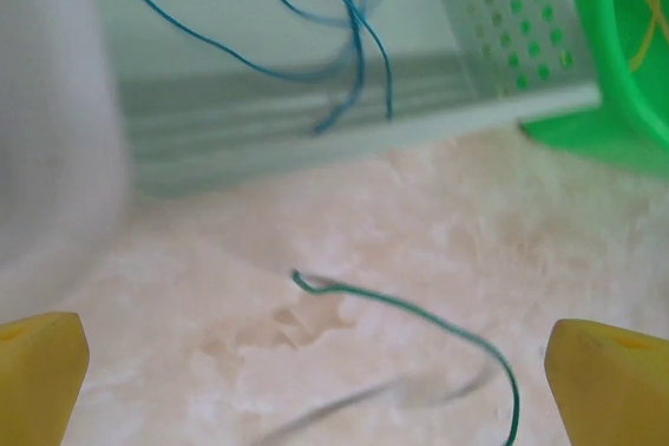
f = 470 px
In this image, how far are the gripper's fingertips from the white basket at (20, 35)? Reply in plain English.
Around 5.1 inches to the white basket at (20, 35).
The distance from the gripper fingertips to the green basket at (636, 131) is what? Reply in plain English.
It's 9.1 inches.
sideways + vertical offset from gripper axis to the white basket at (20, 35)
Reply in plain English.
Shift 3.7 inches to the left and 1.8 inches up.
